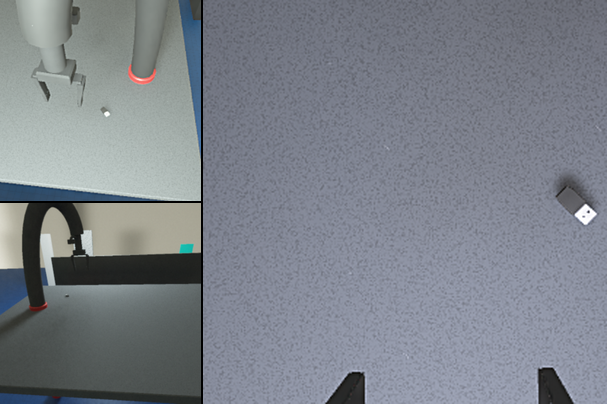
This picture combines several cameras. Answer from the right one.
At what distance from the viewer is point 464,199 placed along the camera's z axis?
296 mm

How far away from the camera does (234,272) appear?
33.8 cm

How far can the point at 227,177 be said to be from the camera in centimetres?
33.5

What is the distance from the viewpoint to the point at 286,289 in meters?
0.330

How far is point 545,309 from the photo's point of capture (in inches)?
11.31

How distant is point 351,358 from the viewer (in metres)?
0.322
